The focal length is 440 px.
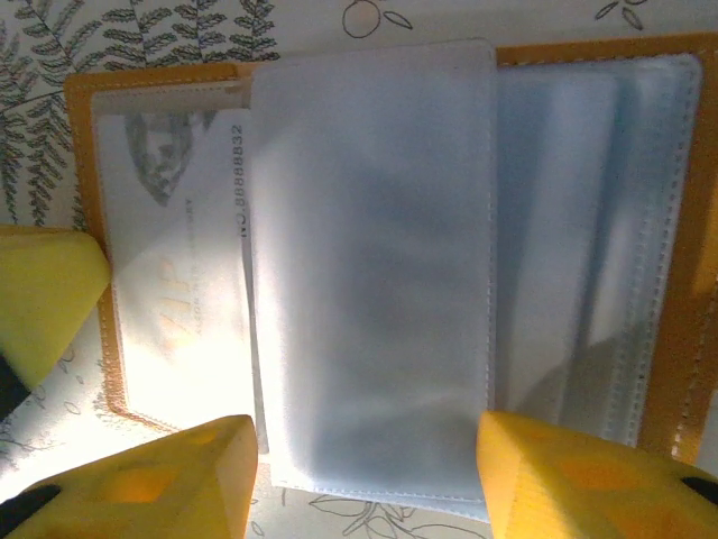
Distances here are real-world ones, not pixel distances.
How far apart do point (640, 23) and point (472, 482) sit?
96mm

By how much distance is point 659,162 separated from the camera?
8.0 cm

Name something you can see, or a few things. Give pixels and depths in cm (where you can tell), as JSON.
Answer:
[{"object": "clear sleeve", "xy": [370, 257]}, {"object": "white card", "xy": [180, 280], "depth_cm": 11.8}]

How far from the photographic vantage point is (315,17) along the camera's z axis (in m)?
0.097

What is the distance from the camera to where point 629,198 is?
3.22 inches

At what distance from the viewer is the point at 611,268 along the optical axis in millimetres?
83

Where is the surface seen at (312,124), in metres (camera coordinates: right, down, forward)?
(-0.010, -0.030, 0.089)

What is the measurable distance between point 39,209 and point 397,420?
0.132 m

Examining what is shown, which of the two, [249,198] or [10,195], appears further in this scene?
[10,195]

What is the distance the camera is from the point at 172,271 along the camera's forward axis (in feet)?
0.389

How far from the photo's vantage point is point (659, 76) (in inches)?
3.06

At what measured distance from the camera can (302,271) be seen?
0.317ft

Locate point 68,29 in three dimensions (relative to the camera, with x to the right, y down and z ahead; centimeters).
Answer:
(-8.3, -6.8, 12.2)

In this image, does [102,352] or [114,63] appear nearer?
[114,63]

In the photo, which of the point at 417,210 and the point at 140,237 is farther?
the point at 140,237

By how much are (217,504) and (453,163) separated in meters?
0.072

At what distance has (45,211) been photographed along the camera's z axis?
0.141 meters

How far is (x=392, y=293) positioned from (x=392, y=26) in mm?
56
